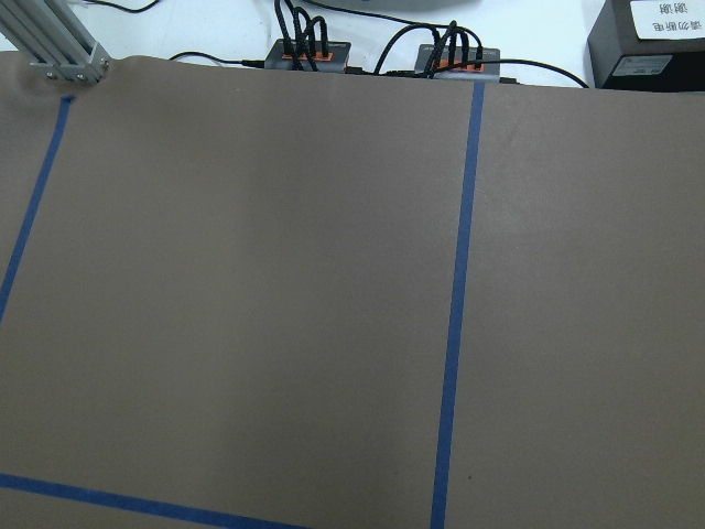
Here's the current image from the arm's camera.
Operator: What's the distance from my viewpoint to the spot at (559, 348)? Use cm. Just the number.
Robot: 40.0
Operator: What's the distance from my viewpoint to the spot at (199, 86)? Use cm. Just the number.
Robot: 50.2
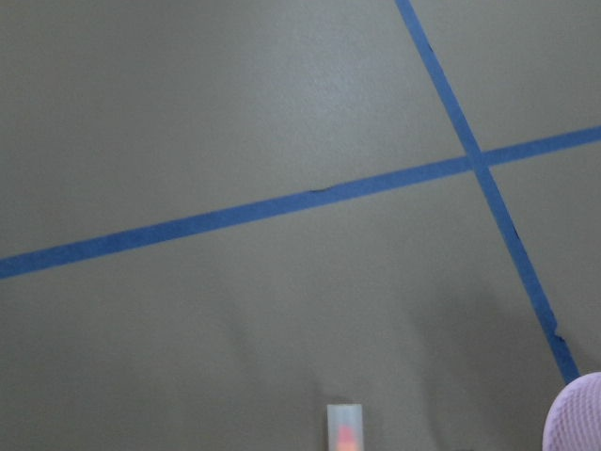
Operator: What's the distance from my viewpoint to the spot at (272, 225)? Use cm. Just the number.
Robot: 23.1
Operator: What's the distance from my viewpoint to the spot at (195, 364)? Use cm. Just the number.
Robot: 20.4
